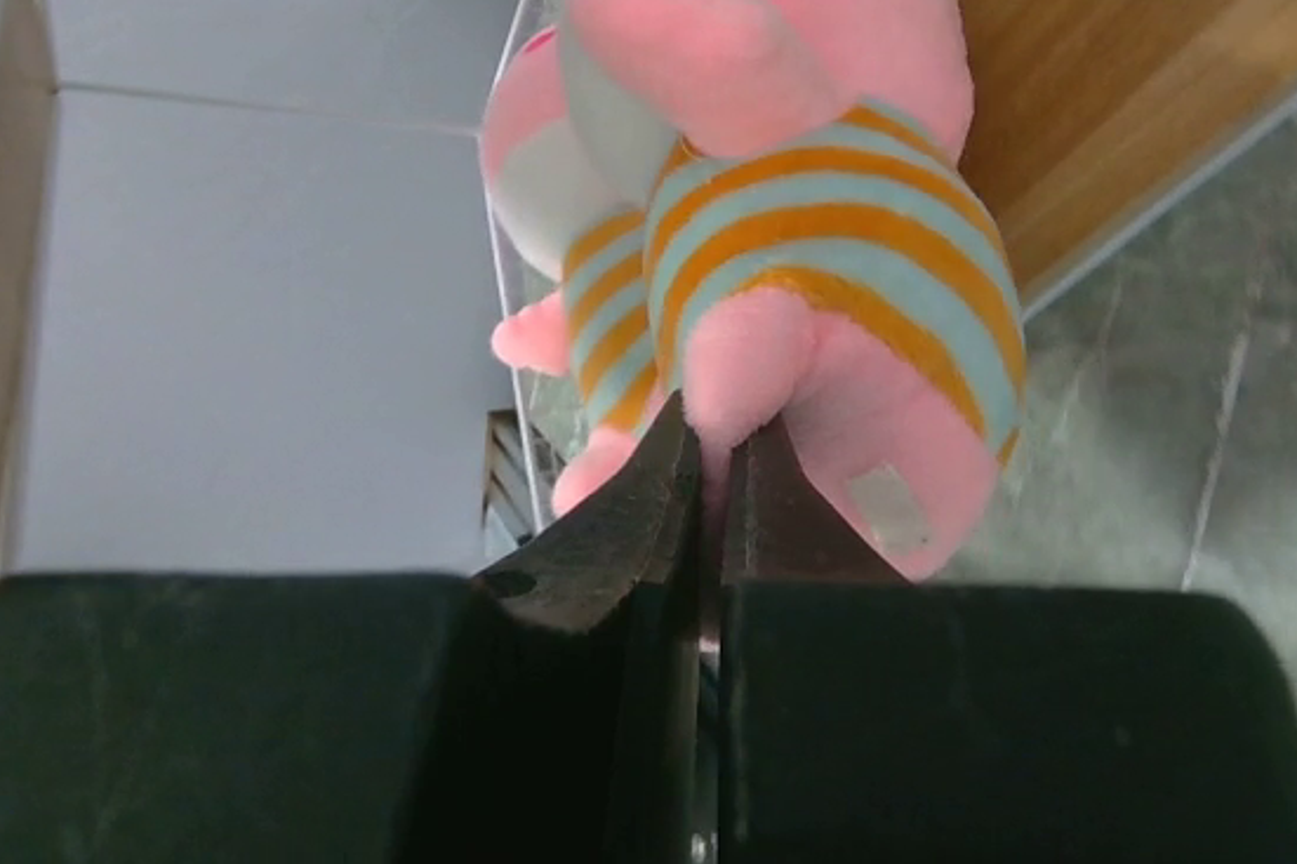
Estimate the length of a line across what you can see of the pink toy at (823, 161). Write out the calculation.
Actual span ≈ 6.8 cm
Edges: (631, 200), (966, 133)
Span in the image = sqrt((966 - 631)^2 + (200 - 133)^2) = 342 px
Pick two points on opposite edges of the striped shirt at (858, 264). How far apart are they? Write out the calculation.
Actual span ≈ 6.8 cm
Edges: (647, 218), (1015, 299)
Span in the image = sqrt((1015 - 647)^2 + (299 - 218)^2) = 377 px
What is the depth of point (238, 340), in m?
0.593
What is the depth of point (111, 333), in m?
0.556
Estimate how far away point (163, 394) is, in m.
0.579
